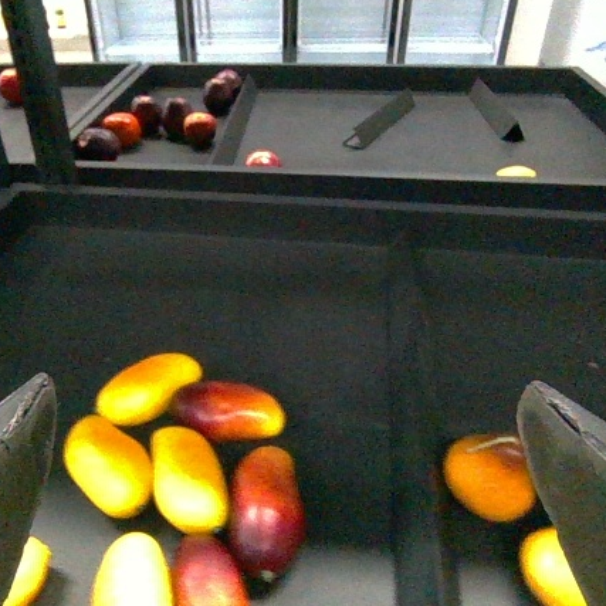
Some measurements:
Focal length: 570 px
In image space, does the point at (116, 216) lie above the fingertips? yes
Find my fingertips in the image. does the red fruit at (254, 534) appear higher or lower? lower
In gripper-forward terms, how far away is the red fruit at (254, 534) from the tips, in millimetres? 221 millimetres
